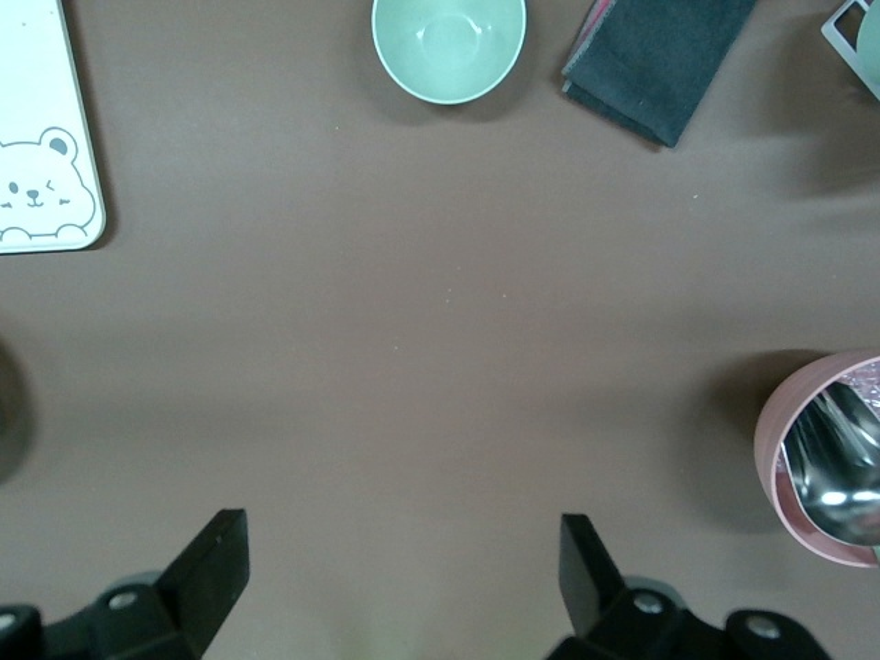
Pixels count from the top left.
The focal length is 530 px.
(1) Question for the scene: gripper goes 5.2 inches ahead in its facing direction — is the pink bowl at column 807, row 381 still beyond it?
1: Yes
2: No
Solution: 1: Yes
(2) Operator question: is the pink bowl at column 807, row 381 on the right of the gripper?
1: No
2: Yes
Solution: 2: Yes
